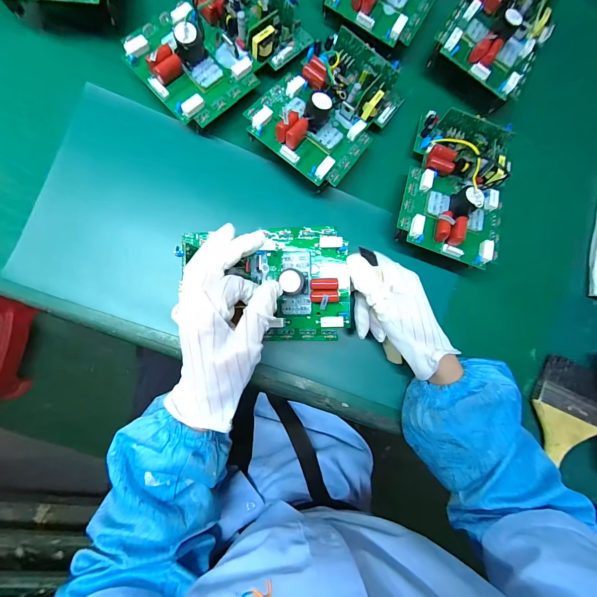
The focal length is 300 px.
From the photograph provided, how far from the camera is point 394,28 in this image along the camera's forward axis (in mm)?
336

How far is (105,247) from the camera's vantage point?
13.88 inches

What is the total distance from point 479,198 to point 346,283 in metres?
0.158

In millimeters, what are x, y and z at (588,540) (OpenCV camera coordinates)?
(239, 200, 251)

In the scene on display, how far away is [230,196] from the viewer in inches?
14.88

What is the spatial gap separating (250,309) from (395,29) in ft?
1.156

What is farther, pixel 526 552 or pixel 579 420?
pixel 579 420

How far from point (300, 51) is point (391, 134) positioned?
5.58 inches

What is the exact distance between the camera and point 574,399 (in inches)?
14.21

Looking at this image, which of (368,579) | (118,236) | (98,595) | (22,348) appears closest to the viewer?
(368,579)

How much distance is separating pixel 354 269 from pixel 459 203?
0.129 m

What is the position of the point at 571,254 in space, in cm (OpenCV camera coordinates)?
(37.2, -6.0, 41.4)

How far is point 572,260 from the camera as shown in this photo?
41.1 cm

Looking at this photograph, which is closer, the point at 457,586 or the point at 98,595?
the point at 457,586

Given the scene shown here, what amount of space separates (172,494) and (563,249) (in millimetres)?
567

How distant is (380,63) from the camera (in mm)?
340

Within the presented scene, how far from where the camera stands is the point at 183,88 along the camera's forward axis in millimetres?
315

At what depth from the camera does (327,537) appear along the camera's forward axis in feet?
0.778

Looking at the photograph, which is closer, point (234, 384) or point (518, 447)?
point (234, 384)

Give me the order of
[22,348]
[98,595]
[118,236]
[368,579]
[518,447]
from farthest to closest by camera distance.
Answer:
[22,348] → [118,236] → [518,447] → [98,595] → [368,579]

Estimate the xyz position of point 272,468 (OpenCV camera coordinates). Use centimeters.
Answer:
(-3.4, 21.8, 39.0)

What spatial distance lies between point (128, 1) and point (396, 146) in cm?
35.8

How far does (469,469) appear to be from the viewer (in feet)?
1.010
